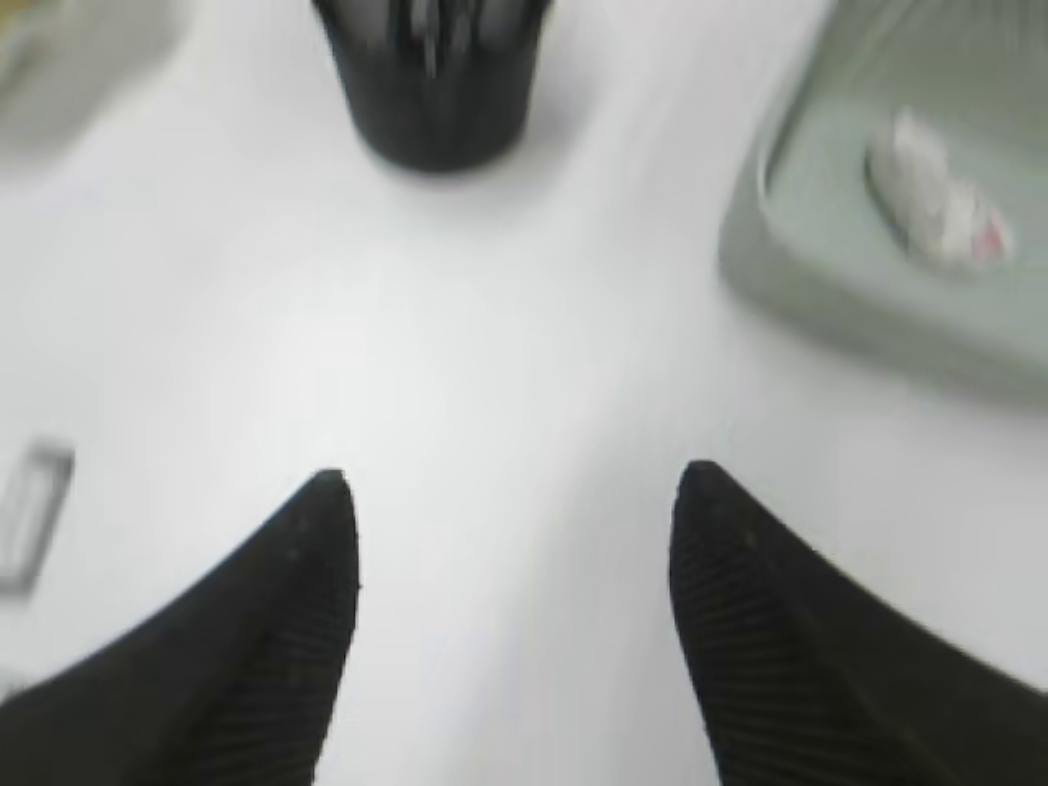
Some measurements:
Need the waste paper at (934,200)'s length. Roughly is fine. Tell me briefly. Answer: Somewhere around 0.07 m.
Which of these is closer to the viewer: the pen holder at (434,74) or the waste paper at (934,200)? Tell me briefly. Answer: The pen holder, it seems.
